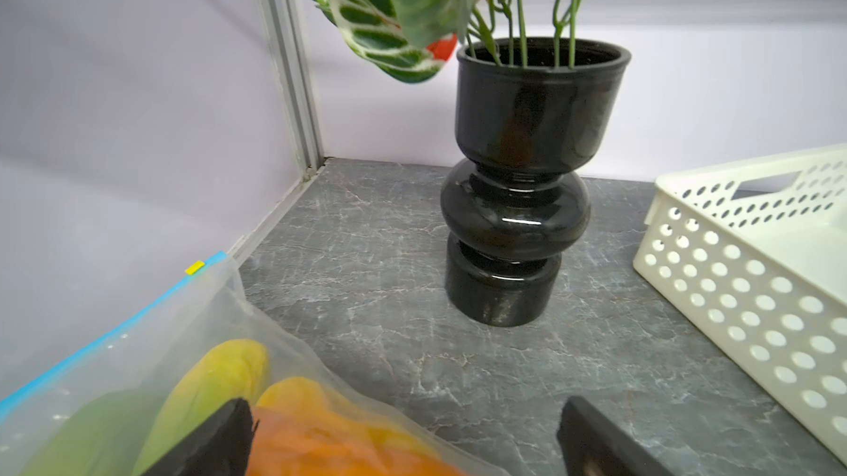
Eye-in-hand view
### wrist view, how much up or down to line the jaws with the potted plant, in inches?
up 3 in

### what's the side-to-side gap from the fingers to the potted plant
In inches, please.
right 3 in

### please estimate depth for the potted plant
In inches, please.
approx. 6 in

